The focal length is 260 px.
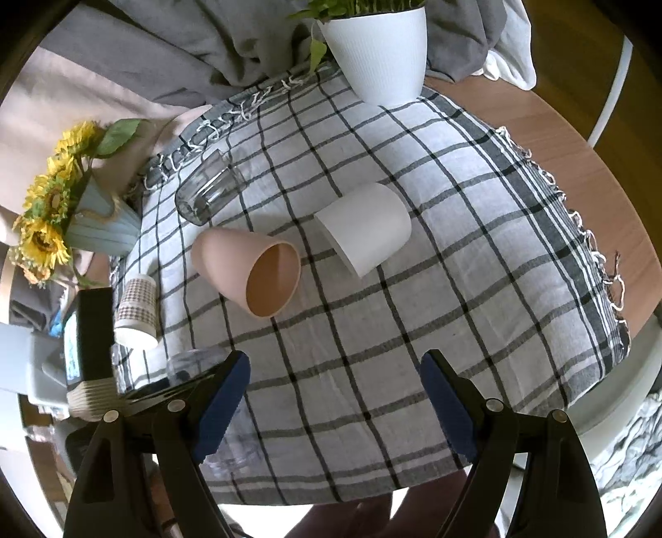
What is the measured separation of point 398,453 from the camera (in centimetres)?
18.6

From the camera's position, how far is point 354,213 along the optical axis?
19.1 centimetres

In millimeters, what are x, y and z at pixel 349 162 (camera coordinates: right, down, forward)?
(19, -149, 287)

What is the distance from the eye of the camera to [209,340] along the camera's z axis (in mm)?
274

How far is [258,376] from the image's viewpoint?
244 millimetres

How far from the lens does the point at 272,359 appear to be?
24.5 centimetres

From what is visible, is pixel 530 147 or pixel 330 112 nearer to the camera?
pixel 530 147

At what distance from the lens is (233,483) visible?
0.21 m

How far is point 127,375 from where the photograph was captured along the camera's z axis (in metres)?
0.31

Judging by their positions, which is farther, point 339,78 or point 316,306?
point 339,78

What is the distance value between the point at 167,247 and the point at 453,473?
0.48 m

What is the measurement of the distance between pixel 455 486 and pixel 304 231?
12.12 inches

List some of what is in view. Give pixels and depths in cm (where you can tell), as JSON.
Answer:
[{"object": "bench", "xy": [612, 393]}, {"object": "checked cloth", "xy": [435, 290], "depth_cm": 21.9}, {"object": "tabletop", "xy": [579, 174]}]

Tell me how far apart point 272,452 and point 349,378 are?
11.8 cm

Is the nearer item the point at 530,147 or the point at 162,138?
the point at 530,147

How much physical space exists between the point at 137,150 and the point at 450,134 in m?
0.57

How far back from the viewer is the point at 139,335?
0.26m

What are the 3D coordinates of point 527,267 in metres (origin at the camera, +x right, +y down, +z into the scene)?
(0.188, -0.016, 0.195)
